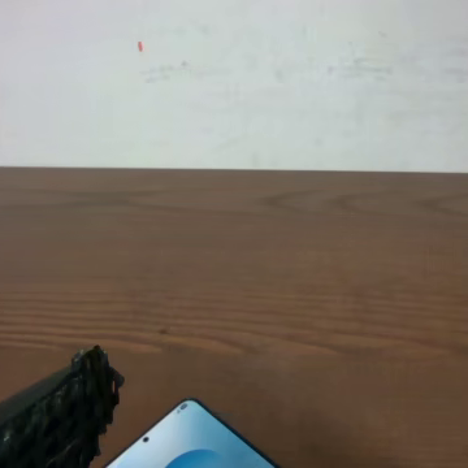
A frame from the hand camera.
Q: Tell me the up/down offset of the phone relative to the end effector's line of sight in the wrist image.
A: Roughly 6 in down.
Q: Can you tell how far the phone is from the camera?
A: Approximately 10 in.
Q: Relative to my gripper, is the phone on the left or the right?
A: Left, no doubt.
